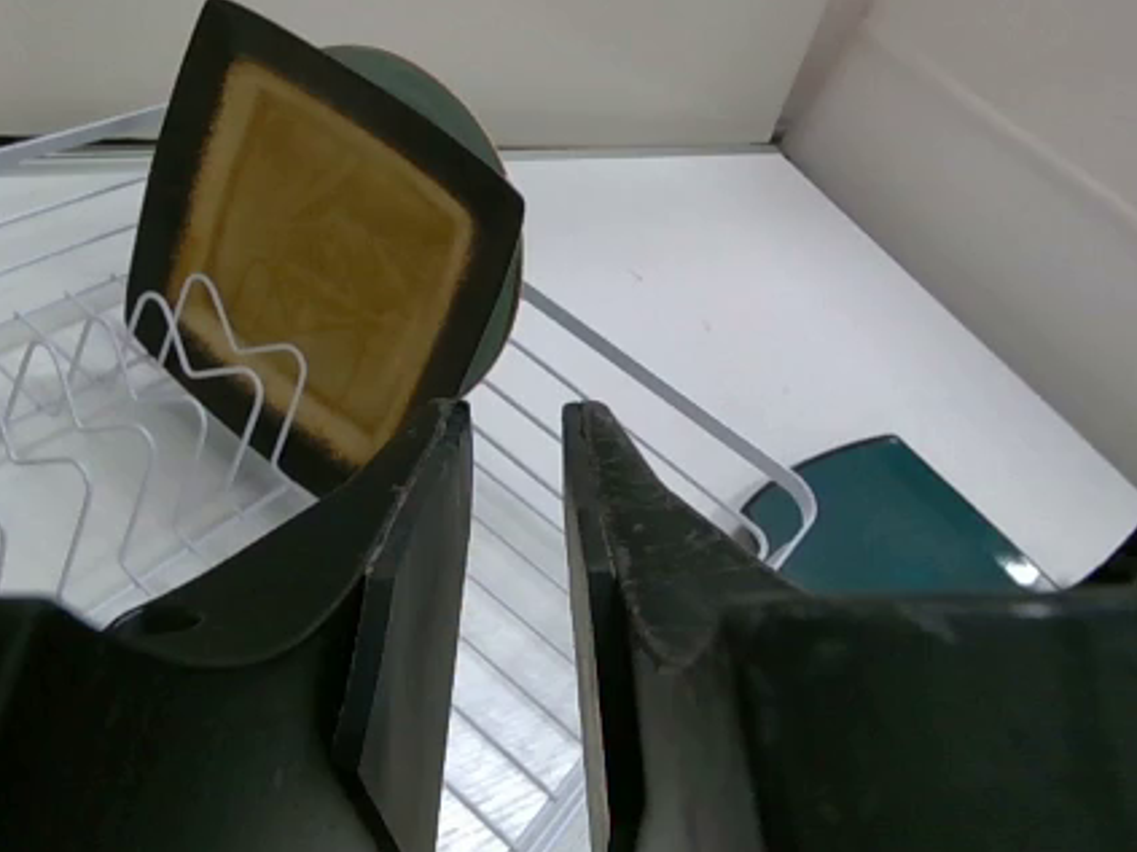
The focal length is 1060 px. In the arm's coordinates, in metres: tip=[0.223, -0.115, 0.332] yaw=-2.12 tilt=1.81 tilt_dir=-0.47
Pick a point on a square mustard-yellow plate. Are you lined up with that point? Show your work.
Square mustard-yellow plate: pixel (326, 248)
Where the gripper would land if lowered straight down: below the image
Offset right in the image ≈ -0.040 m
Offset up in the image ≈ 0.282 m
Image right, in the arm's axes = (cos(yaw), sin(yaw)) = (cos(-2.12), sin(-2.12)) = (-0.522, -0.853)
Image up, in the arm's axes = (-sin(yaw), cos(yaw)) = (0.853, -0.522)
Move = offset right · image right + offset up · image up = -0.040 · (-0.522, -0.853) + 0.282 · (0.853, -0.522) = (0.261, -0.113) m
Goal = tip + move = (0.223, -0.115) + (0.261, -0.113) = (0.484, -0.228) m
Distance to move = √(0.261² + (-0.113)²) = 0.284 m
Lined up (within 0.02 m)? 0.284 ≥ 0.02, so no
